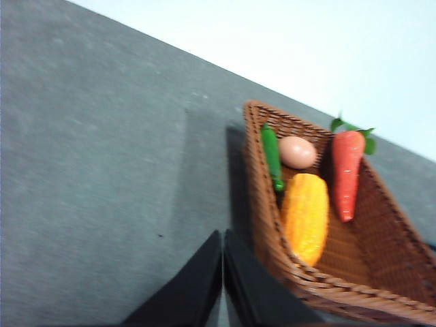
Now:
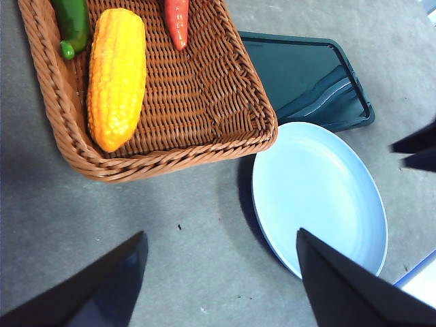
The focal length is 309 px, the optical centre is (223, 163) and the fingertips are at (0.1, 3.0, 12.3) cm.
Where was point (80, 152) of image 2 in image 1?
[285, 251]
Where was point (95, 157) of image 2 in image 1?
[297, 258]
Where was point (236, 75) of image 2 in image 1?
[407, 250]
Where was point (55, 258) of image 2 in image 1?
out of view
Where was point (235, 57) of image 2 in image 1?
[404, 234]
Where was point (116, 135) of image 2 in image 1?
[306, 255]
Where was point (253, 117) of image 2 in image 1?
[431, 292]
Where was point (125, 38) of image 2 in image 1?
[317, 191]
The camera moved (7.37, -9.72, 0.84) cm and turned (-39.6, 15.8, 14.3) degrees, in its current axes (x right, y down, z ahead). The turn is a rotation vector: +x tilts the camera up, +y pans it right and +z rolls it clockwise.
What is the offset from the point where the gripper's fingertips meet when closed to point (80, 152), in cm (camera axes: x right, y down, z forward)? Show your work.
Match in image 1: (285, 251)
Lens distortion: small
Corrected for the turn = (285, 251) rotated by (39.6, -15.8, -14.3) degrees = (189, 21)
Disparity in y = 21 − 152 = -131 px
Pixels from centre = 21 − 163 = -142 px
Depth = (focal length × move down − pixels from centre × move ahead) / disparity = (309 × (-9.72) − (-142) × 0.84) / (-131) = (-3003.48 − (-119.28)) / (-131) = -2884.2 / (-131) = 22.0 cm
Right of the camera = (x − centre x) × depth / focal length = (80 − 223) × 22.0 / 309 = -10.2 cm
Down from the camera = (y − centre y) × depth / focal length = (152 − 163) × 22.0 / 309 = -0.8 cm
Offset = (right, down, depth) − fingertips = (-10.2, -0.8, 22.0) − (0.1, 3.0, 12.3) = (-10.3, -3.8, 9.7) cm
Between the fingers? no
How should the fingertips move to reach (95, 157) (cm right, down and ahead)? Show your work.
Match in image 1: (297, 258)
Lens distortion: small
Corrected for the turn = (297, 258) rotated by (39.6, -15.8, -14.3) degrees = (202, 25)
Disparity in y = 25 − 157 = -132 px
Pixels from centre = 25 − 163 = -138 px
Depth = (focal length × move down − pixels from centre × move ahead) / disparity = (309 × (-9.72) − (-138) × 0.84) / (-132) = (-3003.48 − (-115.92)) / (-132) = -2887.56 / (-132) = 21.9 cm
Right of the camera = (x − centre x) × depth / focal length = (95 − 223) × 21.9 / 309 = -9.1 cm
Down from the camera = (y − centre y) × depth / focal length = (157 − 163) × 21.9 / 309 = -0.4 cm
Offset = (right, down, depth) − fingertips = (-9.1, -0.4, 21.9) − (0.1, 3.0, 12.3) = (-9.2, -3.4, 9.6) cm
Between the fingers? no
